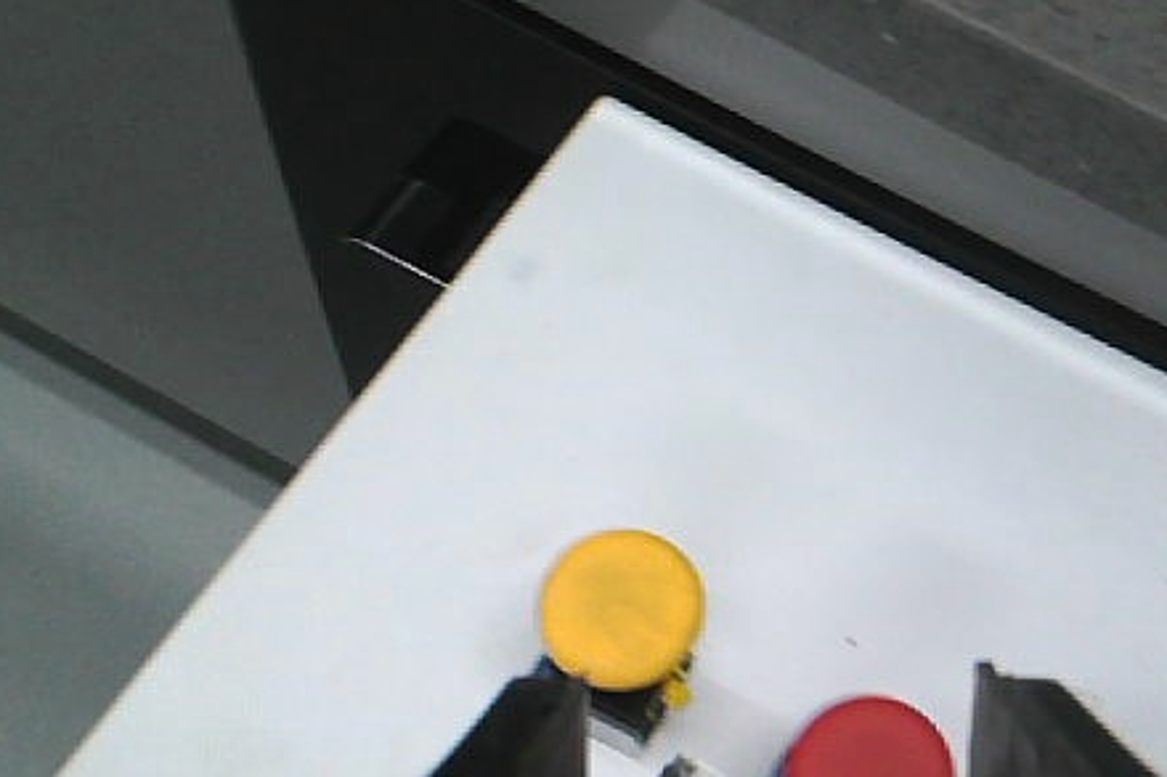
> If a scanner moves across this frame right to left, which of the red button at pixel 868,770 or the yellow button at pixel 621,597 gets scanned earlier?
the red button
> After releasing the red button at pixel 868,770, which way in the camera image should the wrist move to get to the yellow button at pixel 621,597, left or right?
left
